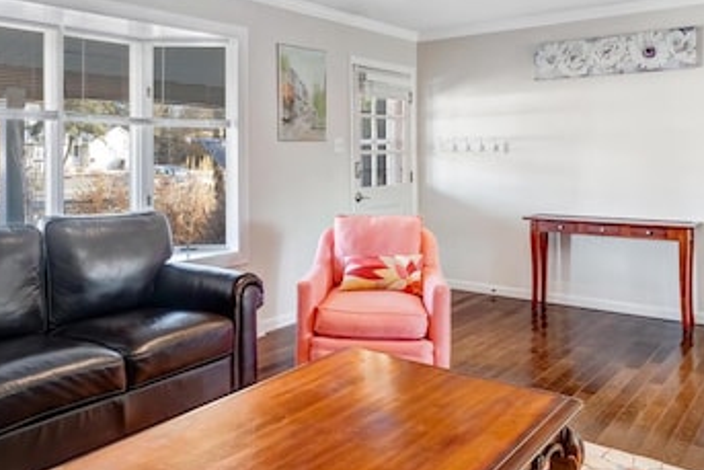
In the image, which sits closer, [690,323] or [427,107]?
[690,323]

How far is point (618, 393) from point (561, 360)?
0.52 metres

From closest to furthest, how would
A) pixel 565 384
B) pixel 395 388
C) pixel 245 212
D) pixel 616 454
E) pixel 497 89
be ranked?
1. pixel 395 388
2. pixel 616 454
3. pixel 565 384
4. pixel 245 212
5. pixel 497 89

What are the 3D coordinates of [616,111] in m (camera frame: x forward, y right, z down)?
(5.02, 2.10, -1.00)

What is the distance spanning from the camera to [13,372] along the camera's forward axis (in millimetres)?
2270

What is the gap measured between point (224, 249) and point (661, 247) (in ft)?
10.8

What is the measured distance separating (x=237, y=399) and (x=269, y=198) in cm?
262

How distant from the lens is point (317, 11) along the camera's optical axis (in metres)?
4.74

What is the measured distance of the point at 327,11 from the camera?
481cm

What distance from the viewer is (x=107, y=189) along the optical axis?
3791mm

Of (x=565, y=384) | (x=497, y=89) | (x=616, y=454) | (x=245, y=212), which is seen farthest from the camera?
(x=497, y=89)

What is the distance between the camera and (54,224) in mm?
3035

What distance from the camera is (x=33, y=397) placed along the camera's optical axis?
2283 millimetres

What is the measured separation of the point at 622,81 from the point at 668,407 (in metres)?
2.72

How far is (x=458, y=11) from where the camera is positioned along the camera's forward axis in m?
5.06

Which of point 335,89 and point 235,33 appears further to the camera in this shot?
point 335,89

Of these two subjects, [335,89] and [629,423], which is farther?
[335,89]

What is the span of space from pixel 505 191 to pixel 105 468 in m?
4.63

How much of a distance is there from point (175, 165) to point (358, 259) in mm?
1421

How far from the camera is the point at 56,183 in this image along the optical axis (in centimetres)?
347

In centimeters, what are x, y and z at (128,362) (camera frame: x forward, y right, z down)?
(262, -93, 52)

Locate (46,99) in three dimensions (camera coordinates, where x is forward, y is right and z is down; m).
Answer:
(3.38, -1.74, -0.77)

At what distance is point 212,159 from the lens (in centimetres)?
428
